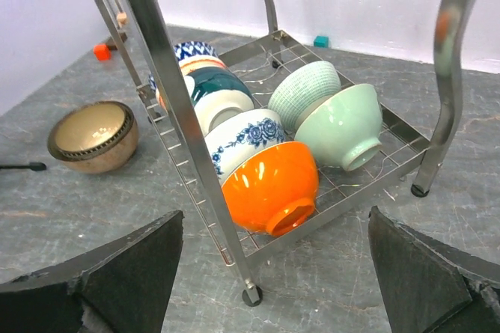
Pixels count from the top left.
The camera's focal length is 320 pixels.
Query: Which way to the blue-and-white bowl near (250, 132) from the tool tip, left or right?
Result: left
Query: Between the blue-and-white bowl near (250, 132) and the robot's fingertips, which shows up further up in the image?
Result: the blue-and-white bowl near (250, 132)
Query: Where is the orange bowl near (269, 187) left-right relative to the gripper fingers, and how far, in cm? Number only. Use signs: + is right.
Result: -0.6
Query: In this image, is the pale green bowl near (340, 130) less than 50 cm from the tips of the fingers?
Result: yes
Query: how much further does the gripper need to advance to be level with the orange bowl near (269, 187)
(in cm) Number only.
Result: 10.5
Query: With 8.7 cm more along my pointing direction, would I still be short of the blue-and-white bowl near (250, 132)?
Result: yes
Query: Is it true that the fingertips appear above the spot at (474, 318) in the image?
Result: yes
